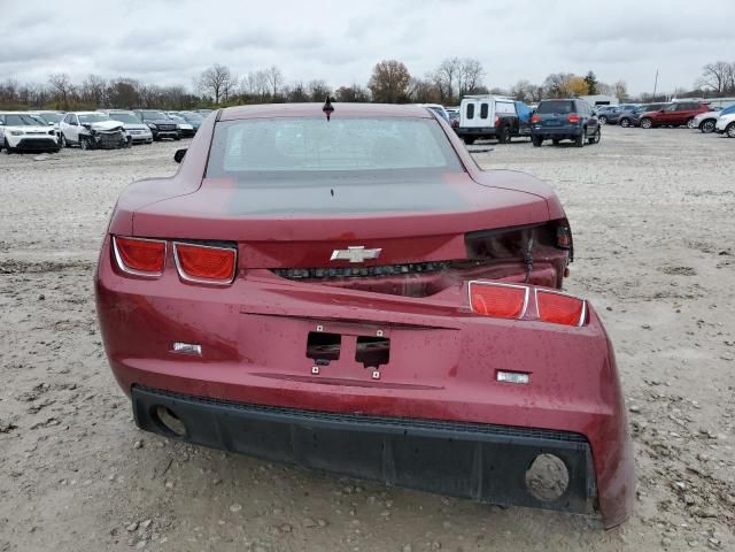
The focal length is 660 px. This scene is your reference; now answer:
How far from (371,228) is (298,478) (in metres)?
1.14

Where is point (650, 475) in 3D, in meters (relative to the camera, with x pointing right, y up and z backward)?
(1.11, -0.78, -2.59)

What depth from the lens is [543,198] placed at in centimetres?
239

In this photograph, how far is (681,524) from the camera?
2.29 meters

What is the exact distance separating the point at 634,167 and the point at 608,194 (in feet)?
18.0

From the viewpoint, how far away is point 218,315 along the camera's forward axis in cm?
205

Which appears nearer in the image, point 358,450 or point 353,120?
point 358,450

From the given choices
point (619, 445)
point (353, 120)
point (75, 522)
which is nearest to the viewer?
point (619, 445)

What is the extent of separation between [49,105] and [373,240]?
243 ft

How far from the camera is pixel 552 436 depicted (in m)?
1.84

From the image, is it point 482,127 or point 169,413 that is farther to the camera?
point 482,127

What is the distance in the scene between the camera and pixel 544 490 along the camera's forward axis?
196 cm

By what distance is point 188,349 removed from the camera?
2.09 meters

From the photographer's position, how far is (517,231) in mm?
2307

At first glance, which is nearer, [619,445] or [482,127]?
[619,445]

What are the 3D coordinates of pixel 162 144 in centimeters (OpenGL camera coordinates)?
(-918, 589, -2952)

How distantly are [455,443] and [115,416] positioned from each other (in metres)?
1.92

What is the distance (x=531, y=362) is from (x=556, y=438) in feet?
0.72

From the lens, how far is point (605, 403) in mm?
1895

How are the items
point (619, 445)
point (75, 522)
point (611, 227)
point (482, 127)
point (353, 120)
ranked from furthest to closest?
point (482, 127), point (611, 227), point (353, 120), point (75, 522), point (619, 445)

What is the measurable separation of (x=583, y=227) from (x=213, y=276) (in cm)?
638

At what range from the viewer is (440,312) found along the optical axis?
1979mm

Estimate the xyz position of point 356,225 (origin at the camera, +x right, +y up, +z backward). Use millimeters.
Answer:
(-34, 158, -2078)
